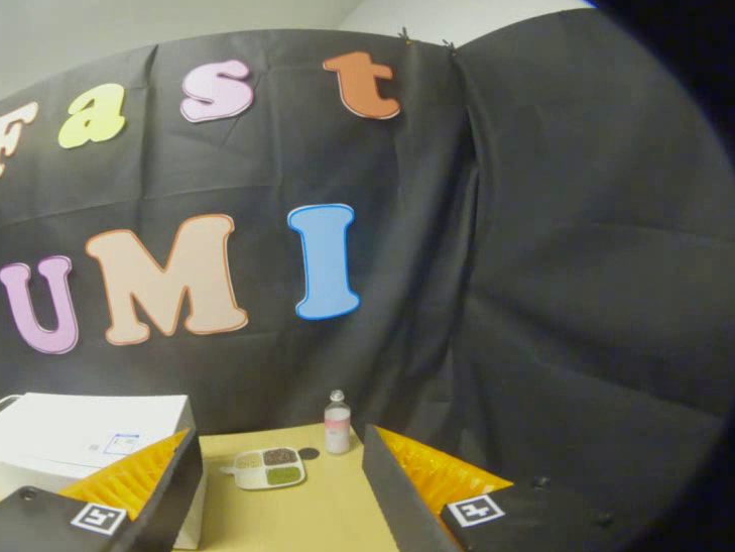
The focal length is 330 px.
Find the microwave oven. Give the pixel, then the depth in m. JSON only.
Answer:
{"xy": [80, 442], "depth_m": 0.289}

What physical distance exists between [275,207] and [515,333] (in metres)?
0.717

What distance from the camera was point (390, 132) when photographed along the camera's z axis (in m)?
0.864

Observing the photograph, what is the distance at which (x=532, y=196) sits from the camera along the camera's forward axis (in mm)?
736

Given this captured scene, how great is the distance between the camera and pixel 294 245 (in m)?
0.783

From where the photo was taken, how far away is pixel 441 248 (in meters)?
0.946

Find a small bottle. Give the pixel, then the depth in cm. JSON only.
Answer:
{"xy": [338, 423], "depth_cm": 69.1}

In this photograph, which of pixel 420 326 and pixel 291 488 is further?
pixel 420 326

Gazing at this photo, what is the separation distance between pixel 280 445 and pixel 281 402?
14.1 centimetres

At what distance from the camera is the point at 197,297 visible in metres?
0.693

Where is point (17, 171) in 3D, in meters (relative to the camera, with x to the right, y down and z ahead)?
(-0.961, -0.403, 0.461)

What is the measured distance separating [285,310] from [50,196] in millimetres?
762

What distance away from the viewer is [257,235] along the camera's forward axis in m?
0.744

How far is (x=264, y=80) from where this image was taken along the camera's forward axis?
0.722m

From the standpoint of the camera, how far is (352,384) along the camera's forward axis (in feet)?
2.840

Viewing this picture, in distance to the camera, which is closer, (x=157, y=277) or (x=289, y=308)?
(x=157, y=277)

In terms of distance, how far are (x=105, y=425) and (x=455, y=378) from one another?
970mm

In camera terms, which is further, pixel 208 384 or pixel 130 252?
pixel 208 384

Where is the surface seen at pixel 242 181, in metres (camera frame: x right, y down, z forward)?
(-0.293, -0.272, 0.719)
